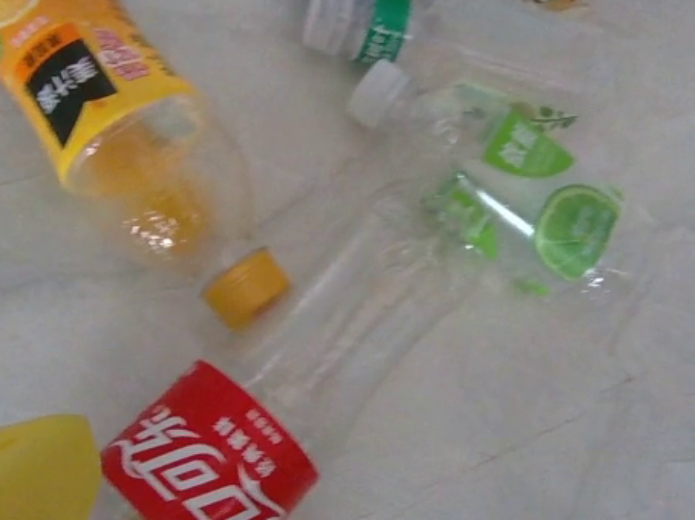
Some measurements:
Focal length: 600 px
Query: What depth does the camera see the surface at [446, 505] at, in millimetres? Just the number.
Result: 268
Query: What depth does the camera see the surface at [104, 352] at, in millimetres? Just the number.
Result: 248
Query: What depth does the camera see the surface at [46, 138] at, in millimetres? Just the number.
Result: 225
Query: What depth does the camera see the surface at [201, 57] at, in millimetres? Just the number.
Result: 300
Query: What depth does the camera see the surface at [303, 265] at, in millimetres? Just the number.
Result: 283
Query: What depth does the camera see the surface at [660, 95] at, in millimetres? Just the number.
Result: 397
